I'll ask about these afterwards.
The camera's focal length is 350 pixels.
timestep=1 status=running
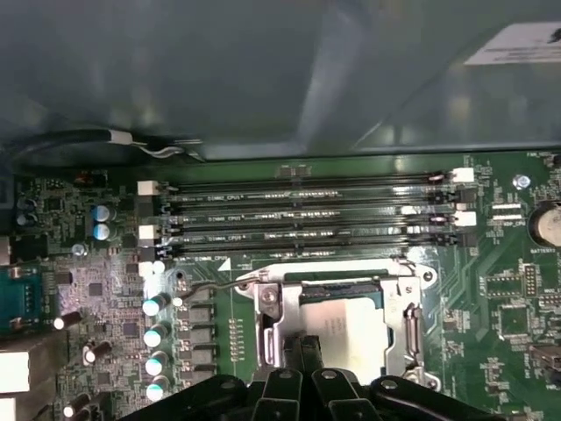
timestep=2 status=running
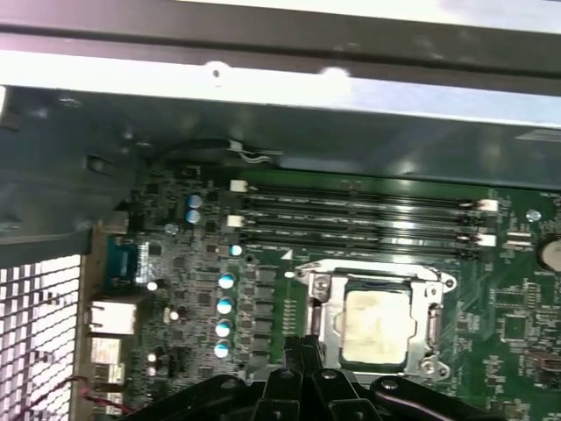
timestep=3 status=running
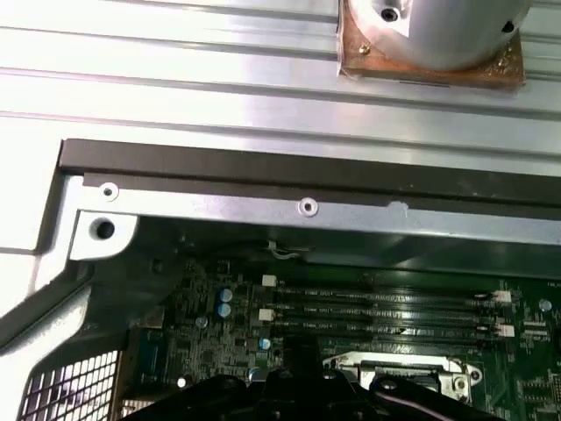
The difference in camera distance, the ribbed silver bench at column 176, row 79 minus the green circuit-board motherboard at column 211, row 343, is 6 centimeters.
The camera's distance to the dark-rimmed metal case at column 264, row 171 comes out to 9 centimeters.
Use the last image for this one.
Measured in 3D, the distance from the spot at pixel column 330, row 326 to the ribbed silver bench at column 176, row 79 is 23 centimeters.
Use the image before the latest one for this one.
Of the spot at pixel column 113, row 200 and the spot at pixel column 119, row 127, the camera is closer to the spot at pixel column 119, row 127.
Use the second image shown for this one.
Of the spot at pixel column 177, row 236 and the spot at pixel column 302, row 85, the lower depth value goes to the spot at pixel column 302, row 85.
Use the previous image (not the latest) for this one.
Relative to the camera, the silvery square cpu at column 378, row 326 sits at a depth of 21 centimeters.
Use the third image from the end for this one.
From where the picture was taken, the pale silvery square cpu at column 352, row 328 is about 17 centimeters away.
